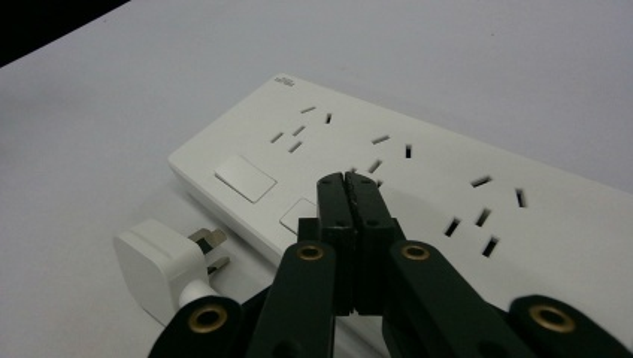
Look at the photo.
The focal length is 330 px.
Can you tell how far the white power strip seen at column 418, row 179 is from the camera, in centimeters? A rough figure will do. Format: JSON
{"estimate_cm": 12}
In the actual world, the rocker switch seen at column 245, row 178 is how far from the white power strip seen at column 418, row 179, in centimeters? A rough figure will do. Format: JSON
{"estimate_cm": 7}
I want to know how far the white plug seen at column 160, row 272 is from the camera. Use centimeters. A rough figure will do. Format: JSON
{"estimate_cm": 11}
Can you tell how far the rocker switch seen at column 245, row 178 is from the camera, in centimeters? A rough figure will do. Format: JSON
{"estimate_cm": 14}
